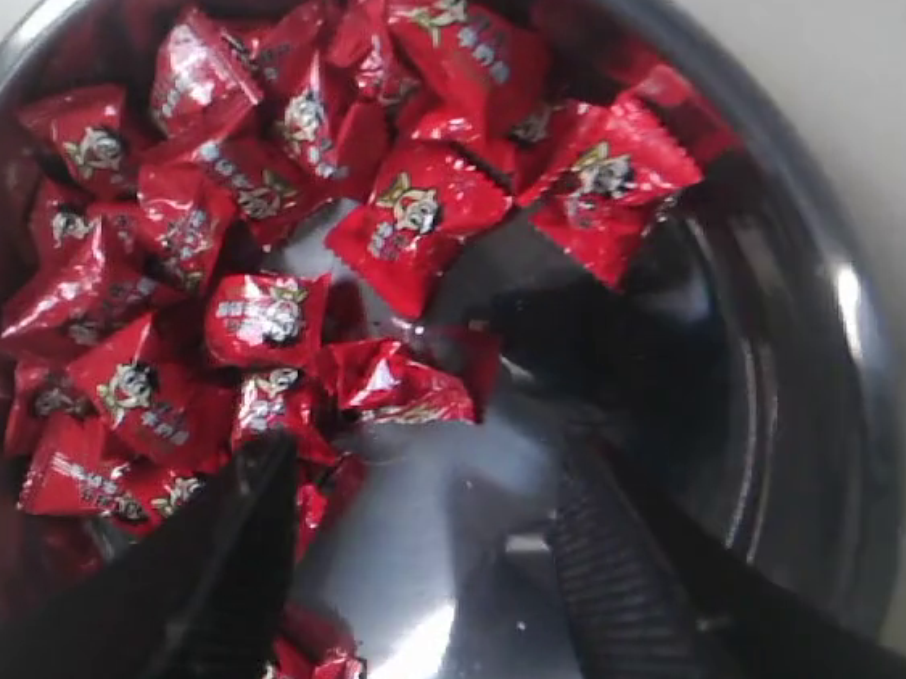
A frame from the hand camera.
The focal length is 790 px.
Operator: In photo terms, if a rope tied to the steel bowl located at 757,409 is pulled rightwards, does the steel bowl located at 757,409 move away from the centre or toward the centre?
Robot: away from the centre
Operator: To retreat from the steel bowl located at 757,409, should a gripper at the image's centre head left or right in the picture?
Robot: left
